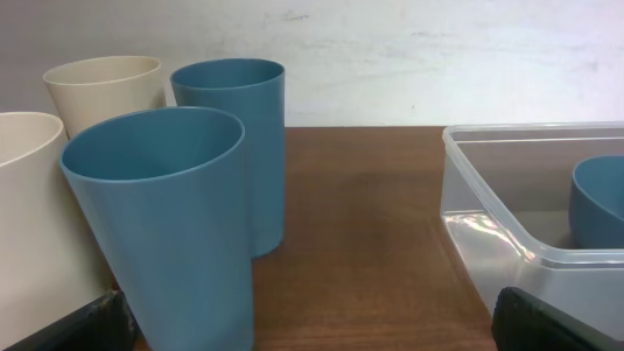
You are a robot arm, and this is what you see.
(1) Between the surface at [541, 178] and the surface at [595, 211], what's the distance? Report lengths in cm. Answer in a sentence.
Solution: The vector from the surface at [541, 178] to the surface at [595, 211] has a length of 9.6 centimetres.
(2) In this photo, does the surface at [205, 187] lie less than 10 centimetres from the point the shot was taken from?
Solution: no
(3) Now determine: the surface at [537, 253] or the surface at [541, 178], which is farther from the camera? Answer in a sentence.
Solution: Of the surface at [537, 253] and the surface at [541, 178], the one sitting further away is the surface at [541, 178].
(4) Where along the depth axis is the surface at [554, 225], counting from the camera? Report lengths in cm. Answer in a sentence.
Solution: From the lens, the surface at [554, 225] is about 39.3 centimetres away.
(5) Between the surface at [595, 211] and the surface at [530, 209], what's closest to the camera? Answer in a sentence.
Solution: For the surface at [595, 211] versus the surface at [530, 209], closer to the camera is the surface at [595, 211].
